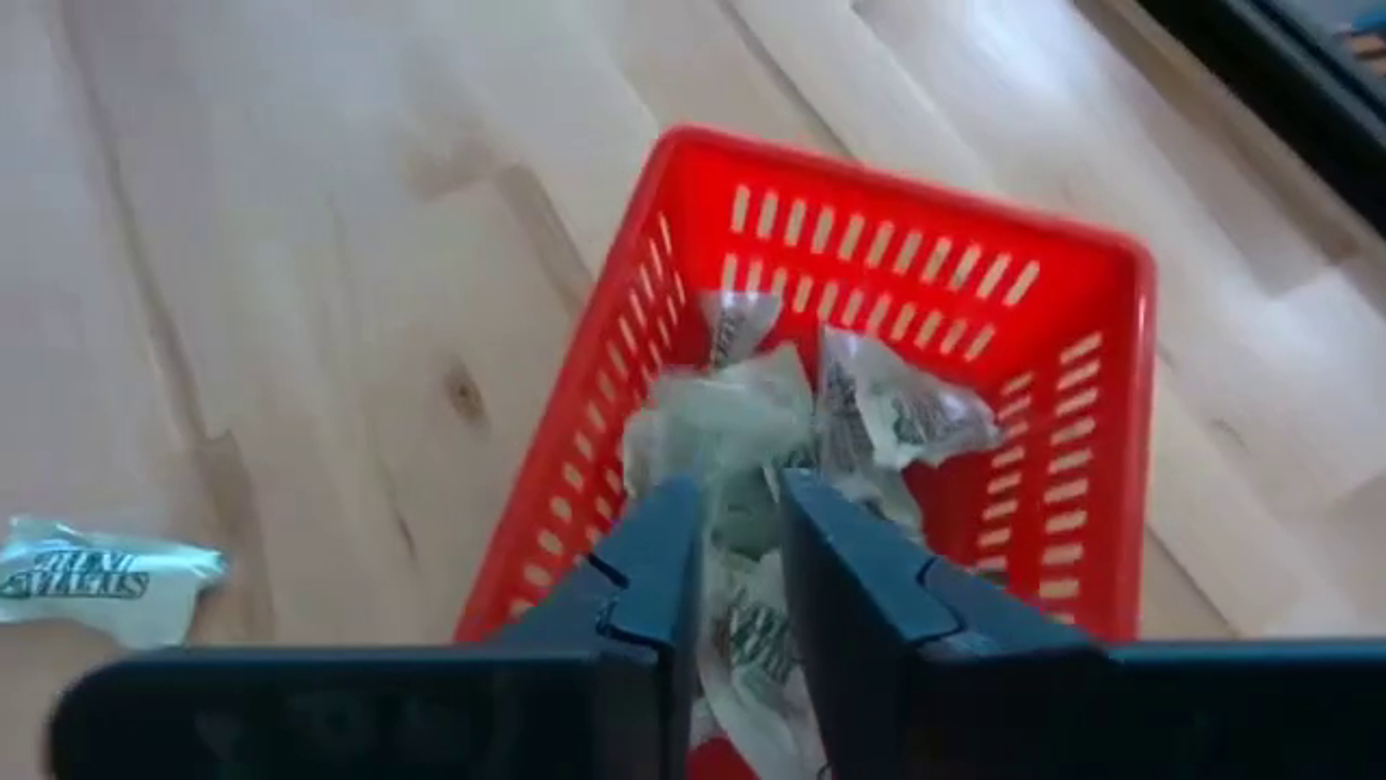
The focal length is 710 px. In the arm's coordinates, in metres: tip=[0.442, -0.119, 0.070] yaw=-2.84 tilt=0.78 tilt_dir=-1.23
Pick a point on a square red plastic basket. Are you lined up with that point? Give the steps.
Square red plastic basket: at (1003, 293)
Where the gripper would land if lowered vertically: (743, 569)
Offset right in the image: about 0.065 m
Offset up in the image: about 0.064 m
Image right, in the arm's axes = (cos(yaw), sin(yaw)) = (cos(-2.84), sin(-2.84)) = (-0.955, -0.297)
Image up, in the arm's axes = (-sin(yaw), cos(yaw)) = (0.297, -0.955)
Move = offset right * image right + offset up * image up = 0.065 * (-0.955, -0.297) + 0.064 * (0.297, -0.955) = (-0.043, -0.080) m
Target = tip + move = (0.442, -0.119) + (-0.043, -0.080) = (0.399, -0.199) m
Length of the move = sqrt((-0.043)^2 + (-0.080)^2) = 0.091 m
Lined up (within 0.02 m)? 0.091 >= 0.02, so no
